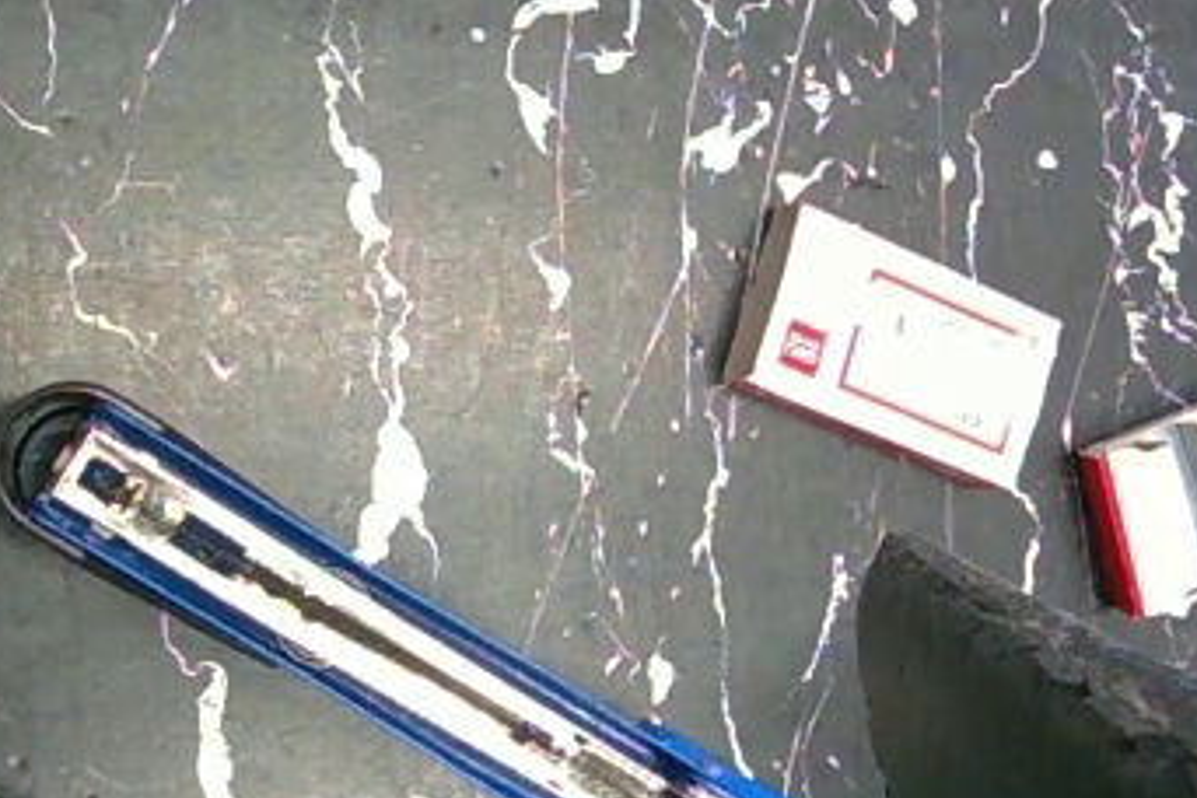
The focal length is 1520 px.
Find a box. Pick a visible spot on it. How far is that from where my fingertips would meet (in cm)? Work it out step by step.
Where the fingertips would meet: at (399, 552), depth ≈ 14.9 cm
Box: at (890, 348), depth ≈ 31.3 cm
Forward = object depth - fingertip depth = 31.3 - 14.9 = 16.4 cm
Right of the fingertips ≈ 9.9 cm
Down from the fingertips ≈ -2.3 cm
Straight-line distance = √(forward² + right² + down²) = √(16.4² + 9.9² + (-2.3)²) = 19.3 cm
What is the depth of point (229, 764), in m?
0.281
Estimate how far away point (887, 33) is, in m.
0.327
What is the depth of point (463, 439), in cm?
29.6
